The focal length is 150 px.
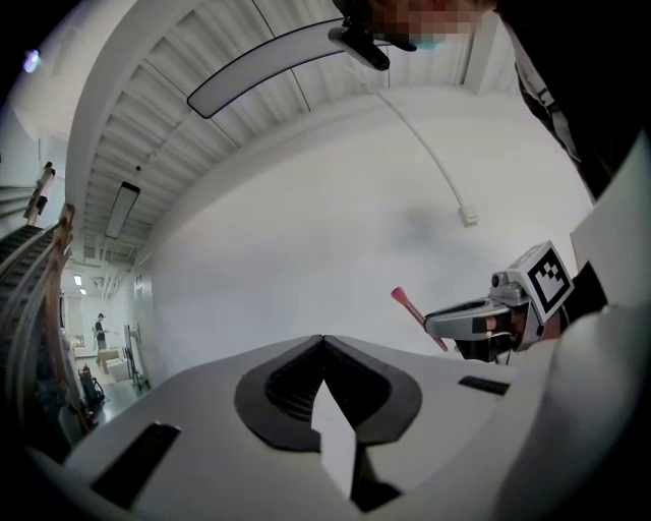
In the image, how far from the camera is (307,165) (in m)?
0.865

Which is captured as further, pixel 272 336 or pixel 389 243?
pixel 272 336

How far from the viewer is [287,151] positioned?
935 millimetres

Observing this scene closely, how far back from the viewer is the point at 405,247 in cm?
65.4

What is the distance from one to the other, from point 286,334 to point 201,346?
0.834 m

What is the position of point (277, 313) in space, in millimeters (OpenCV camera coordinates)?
(-250, 285, 780)

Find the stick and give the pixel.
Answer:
(407,302)

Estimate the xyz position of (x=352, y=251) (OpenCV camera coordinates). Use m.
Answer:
(0.136, -0.043, 0.718)

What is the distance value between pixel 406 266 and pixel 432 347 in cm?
39.7

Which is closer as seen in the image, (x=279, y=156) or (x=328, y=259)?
(x=328, y=259)

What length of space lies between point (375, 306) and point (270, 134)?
4.870ft

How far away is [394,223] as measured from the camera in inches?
26.86

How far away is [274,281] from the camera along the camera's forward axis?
2.659ft

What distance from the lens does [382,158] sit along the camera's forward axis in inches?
29.11

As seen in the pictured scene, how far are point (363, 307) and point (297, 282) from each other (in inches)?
13.69

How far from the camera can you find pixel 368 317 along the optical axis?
65.5cm

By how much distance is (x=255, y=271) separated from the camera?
0.854 metres

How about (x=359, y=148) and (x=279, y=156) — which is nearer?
(x=359, y=148)
